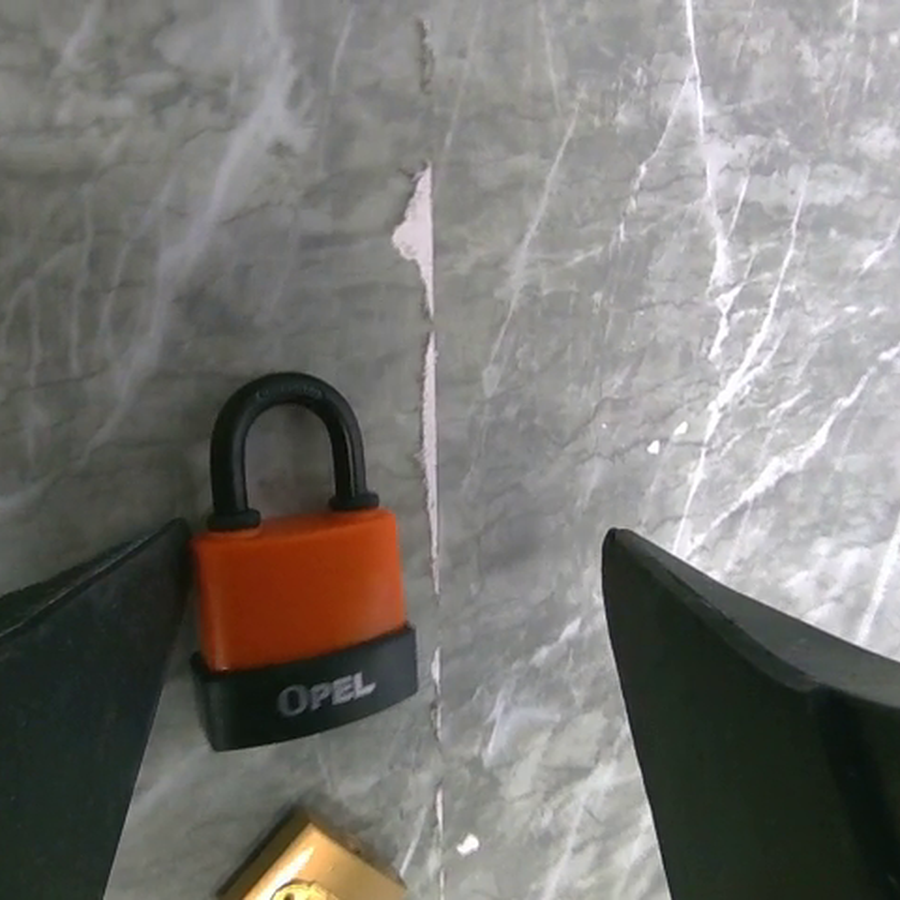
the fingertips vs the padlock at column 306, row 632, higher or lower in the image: higher
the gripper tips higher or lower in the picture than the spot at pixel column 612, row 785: higher
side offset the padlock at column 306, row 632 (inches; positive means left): 0.7
